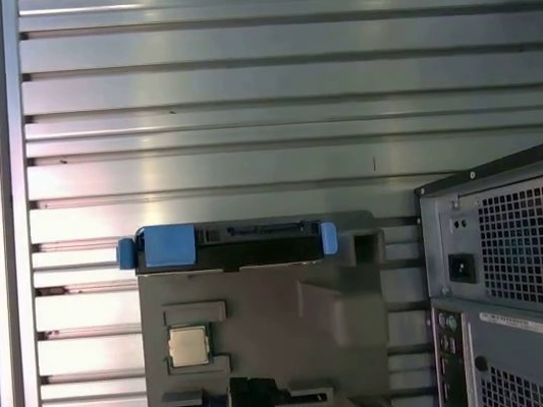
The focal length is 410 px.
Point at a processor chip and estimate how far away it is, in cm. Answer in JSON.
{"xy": [187, 347], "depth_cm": 34.6}
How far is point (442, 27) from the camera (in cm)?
38.4
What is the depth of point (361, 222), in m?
0.369
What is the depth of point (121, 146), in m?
0.373
